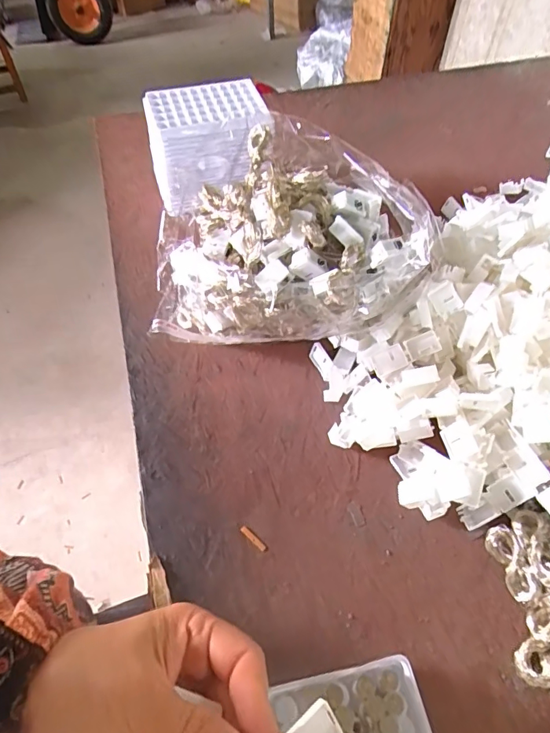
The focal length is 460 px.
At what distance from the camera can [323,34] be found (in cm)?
153.5

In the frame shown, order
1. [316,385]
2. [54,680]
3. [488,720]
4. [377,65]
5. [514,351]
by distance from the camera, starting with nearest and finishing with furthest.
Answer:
[54,680], [488,720], [514,351], [316,385], [377,65]

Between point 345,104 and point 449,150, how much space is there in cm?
18.2

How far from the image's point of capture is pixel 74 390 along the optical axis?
4.097ft

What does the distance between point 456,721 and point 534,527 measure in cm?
13.0

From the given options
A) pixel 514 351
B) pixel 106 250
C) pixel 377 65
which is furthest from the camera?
pixel 106 250

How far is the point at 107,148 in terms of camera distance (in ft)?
2.098

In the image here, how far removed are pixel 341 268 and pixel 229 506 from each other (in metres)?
0.199

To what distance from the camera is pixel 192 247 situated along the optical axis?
347mm

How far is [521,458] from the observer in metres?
0.319

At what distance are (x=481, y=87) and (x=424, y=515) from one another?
0.740 m

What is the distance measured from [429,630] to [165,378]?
0.281 metres

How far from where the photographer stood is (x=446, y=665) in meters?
0.287

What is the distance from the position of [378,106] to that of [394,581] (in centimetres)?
70.5

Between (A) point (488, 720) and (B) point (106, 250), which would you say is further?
(B) point (106, 250)

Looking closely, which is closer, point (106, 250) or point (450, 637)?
point (450, 637)

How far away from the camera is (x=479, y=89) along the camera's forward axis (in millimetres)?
751

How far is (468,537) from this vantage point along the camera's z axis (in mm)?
334

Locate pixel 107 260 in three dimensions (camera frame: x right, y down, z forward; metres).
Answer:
(-0.589, -0.374, 1.617)

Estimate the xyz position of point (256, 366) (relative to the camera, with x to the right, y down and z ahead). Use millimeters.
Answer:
(-17, 0, 418)

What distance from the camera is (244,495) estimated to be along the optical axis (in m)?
0.349

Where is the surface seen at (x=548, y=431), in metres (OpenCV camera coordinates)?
(0.190, 0.045, 0.320)
